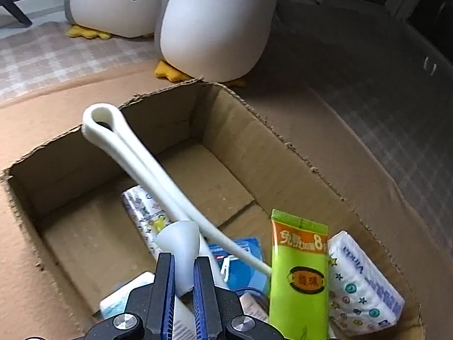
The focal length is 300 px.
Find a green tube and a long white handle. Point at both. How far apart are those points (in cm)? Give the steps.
Green tube: at (299, 257), depth ≈ 15.5 cm
Long white handle: at (104, 125), depth ≈ 16.9 cm
Gap in the image plane ≈ 13.3 cm
Depth gap = 16.9 - 15.5 = 1.4 cm
Distance = sqrt(gap in the image plane^2 + depth gap^2) = sqrt(13.3^2 + 1.4^2) = 13.4 cm
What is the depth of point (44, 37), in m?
0.33
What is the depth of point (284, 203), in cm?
22.2
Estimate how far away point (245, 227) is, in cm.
22.8
